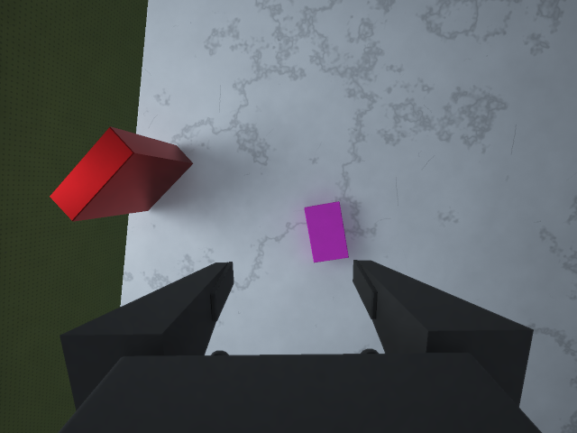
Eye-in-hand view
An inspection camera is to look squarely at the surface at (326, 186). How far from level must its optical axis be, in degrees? Roughly 90 deg
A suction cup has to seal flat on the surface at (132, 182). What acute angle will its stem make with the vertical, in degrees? Roughly 90 deg
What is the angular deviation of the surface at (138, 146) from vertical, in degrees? Roughly 0 deg
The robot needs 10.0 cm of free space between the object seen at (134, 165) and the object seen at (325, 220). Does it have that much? Yes
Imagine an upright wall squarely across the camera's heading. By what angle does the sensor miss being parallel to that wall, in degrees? Roughly 81 deg
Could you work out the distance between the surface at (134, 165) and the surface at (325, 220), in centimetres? Roughly 20.2 cm
